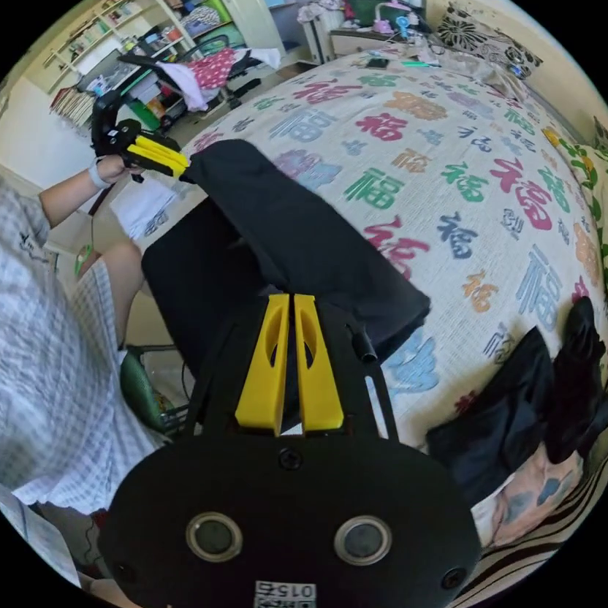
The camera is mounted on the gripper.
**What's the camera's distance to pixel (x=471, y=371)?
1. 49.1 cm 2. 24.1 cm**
2

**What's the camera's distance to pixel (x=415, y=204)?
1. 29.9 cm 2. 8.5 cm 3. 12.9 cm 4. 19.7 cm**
1

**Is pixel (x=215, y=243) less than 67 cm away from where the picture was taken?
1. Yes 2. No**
1

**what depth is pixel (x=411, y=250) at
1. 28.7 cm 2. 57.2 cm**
1

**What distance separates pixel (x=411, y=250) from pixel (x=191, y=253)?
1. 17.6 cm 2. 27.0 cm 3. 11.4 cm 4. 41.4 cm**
4

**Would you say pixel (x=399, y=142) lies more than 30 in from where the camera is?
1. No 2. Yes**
1

